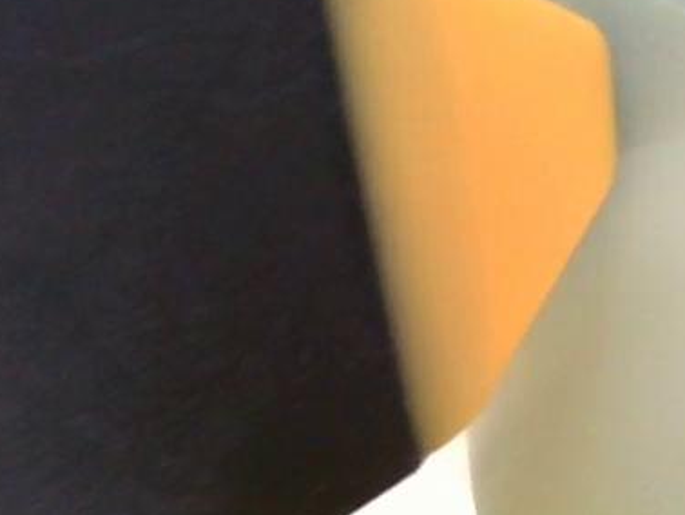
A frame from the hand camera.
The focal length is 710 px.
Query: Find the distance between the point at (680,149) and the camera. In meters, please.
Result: The z-distance from the camera to the point at (680,149) is 0.073 m.
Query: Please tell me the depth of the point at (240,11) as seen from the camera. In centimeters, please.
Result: In this image, the depth of the point at (240,11) is roughly 4.0 cm.
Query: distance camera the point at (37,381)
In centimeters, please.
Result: The z-distance from the camera to the point at (37,381) is 4.3 cm.
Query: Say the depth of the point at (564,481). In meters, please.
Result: The point at (564,481) appears at a camera distance of 0.094 m.
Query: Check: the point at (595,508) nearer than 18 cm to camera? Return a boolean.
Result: True
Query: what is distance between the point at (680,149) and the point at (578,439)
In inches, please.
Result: The direct distance between the point at (680,149) and the point at (578,439) works out to 1.6 in.
